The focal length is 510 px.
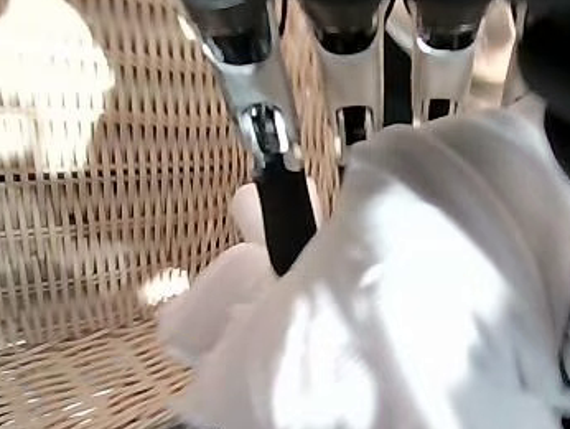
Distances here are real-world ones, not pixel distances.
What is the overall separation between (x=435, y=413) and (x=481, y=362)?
0.012m

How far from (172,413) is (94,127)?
0.141 metres

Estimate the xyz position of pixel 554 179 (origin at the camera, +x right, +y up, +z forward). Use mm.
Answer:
(47, 7, 87)

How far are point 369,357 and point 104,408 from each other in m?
0.204

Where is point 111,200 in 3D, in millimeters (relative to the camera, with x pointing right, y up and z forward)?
(-85, 5, 282)

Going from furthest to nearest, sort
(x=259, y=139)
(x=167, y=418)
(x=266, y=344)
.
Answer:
(x=167, y=418), (x=259, y=139), (x=266, y=344)

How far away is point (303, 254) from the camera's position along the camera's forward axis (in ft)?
0.324

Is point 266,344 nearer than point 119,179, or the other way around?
point 266,344

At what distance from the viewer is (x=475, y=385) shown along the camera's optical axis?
8.4 cm

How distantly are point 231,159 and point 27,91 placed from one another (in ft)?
0.325

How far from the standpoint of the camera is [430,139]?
9.8cm

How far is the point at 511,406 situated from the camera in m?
0.085

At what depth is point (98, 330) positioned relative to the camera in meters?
0.293

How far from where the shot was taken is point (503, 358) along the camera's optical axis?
0.085 m

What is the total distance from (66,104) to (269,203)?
17.0 cm

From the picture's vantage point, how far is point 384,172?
96 millimetres

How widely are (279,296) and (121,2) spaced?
21.1 cm

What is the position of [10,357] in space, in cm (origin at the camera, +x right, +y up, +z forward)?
(-13.3, -7.1, 27.0)

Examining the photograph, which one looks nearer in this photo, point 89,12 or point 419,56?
point 419,56

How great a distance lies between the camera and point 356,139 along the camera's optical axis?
15.0cm

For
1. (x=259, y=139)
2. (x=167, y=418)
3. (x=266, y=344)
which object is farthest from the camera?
(x=167, y=418)

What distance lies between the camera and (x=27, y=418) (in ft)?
0.794

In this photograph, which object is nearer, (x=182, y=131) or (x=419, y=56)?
(x=419, y=56)
